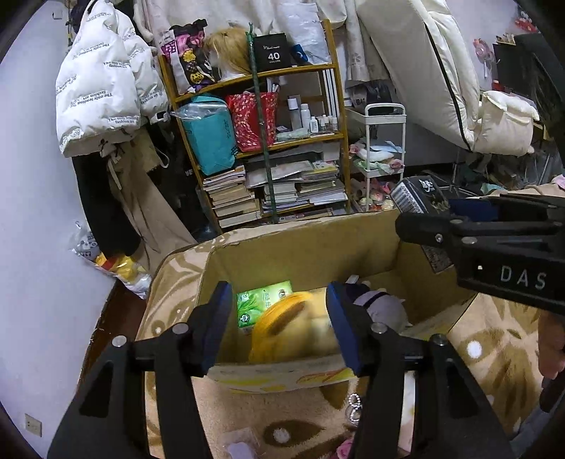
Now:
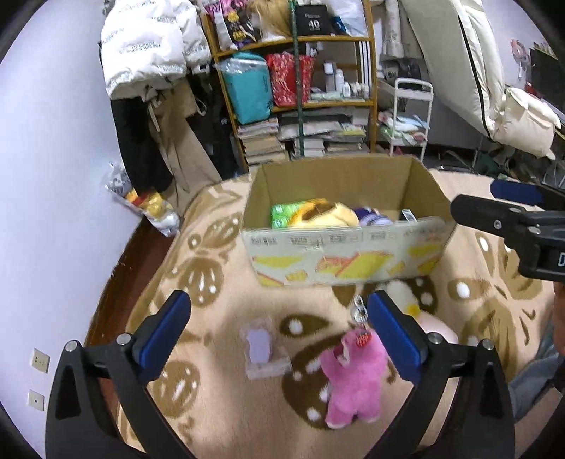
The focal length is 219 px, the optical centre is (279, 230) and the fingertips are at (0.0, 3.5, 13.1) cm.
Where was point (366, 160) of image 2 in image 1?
[343, 226]
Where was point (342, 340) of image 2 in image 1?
[336, 451]
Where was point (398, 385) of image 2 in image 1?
out of view
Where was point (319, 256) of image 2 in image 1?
[298, 375]
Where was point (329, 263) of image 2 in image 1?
[312, 377]
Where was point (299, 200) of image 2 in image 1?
[268, 284]
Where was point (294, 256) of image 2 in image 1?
[265, 378]
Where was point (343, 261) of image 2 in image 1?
[329, 373]
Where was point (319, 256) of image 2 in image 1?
[297, 375]
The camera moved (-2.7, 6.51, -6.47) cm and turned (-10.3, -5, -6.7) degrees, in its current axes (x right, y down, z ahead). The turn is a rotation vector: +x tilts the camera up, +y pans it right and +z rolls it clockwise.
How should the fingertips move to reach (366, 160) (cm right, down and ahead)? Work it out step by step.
In image 1: (343, 226)
Lens distortion: too large to triangulate
Estimated depth ≈ 29.4 cm
Right of the camera ≈ 12.9 cm
Down from the camera ≈ -10.4 cm
Offset = (right, down, depth) - fingertips = (12.9, -10.4, 29.4) - (0.0, 3.5, 13.1) = (12.9, -13.9, 16.3) cm
Is that point where the fingertips would close? no
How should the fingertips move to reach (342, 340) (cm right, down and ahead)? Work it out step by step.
In image 1: (336, 451)
Lens distortion: too large to triangulate
Estimated depth ≈ 21.1 cm
Right of the camera ≈ 6.8 cm
Down from the camera ≈ 12.1 cm
Offset = (right, down, depth) - fingertips = (6.8, 12.1, 21.1) - (0.0, 3.5, 13.1) = (6.8, 8.6, 8.0) cm
Is that point where the fingertips would close? no
